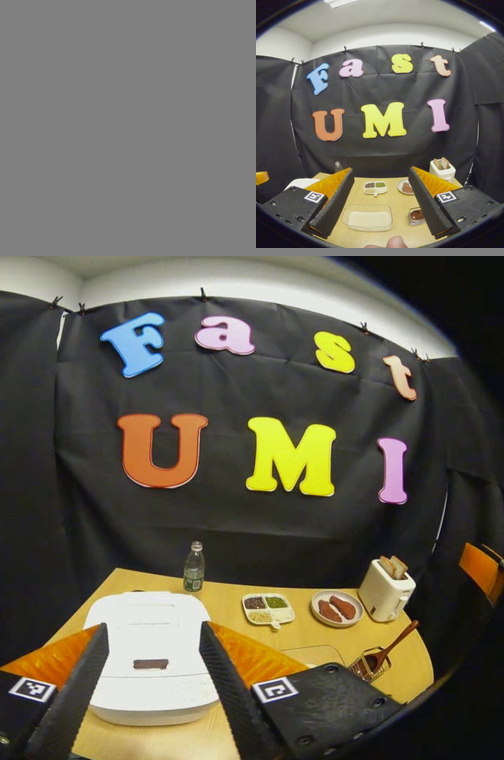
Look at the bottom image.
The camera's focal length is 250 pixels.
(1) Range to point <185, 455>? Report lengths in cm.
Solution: 78 cm
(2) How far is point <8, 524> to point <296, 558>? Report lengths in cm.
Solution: 102 cm
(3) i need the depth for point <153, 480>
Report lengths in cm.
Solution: 77 cm
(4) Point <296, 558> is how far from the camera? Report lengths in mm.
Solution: 912 mm
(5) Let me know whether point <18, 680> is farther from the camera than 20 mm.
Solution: yes
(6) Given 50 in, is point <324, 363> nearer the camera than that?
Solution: yes
